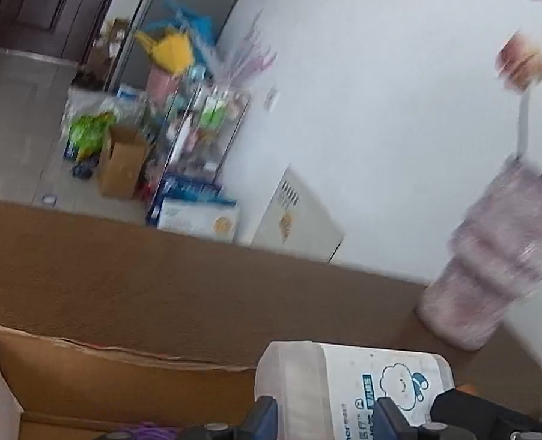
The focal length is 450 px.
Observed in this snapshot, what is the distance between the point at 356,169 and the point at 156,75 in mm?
1691

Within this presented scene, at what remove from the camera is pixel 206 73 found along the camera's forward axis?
7.016ft

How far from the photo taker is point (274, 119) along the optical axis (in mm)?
1711

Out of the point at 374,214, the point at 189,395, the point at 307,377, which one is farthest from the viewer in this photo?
the point at 374,214

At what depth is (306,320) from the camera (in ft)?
1.426

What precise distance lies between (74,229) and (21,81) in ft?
11.409

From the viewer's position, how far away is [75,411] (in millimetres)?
221

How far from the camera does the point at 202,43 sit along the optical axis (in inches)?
86.76

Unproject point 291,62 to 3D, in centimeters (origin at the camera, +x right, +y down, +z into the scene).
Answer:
(6.5, -63.4, 171.9)

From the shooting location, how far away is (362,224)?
1133 millimetres

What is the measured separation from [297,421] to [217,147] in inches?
75.22

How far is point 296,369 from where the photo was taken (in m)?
0.152

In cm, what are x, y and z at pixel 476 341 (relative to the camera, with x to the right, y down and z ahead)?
(26.5, 15.2, 52.2)

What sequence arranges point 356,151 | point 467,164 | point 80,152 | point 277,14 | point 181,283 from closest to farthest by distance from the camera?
point 181,283 → point 467,164 → point 356,151 → point 277,14 → point 80,152

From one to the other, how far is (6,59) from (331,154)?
3709 mm

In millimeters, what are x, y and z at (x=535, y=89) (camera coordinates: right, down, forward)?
(490, -272, 730)

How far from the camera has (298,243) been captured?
1318 mm

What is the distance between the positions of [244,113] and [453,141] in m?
1.191

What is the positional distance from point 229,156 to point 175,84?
1.760ft

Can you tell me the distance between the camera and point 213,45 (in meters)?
2.265

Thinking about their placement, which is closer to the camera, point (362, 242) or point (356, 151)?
point (362, 242)

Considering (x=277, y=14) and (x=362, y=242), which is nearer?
(x=362, y=242)

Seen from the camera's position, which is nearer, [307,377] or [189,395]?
[307,377]
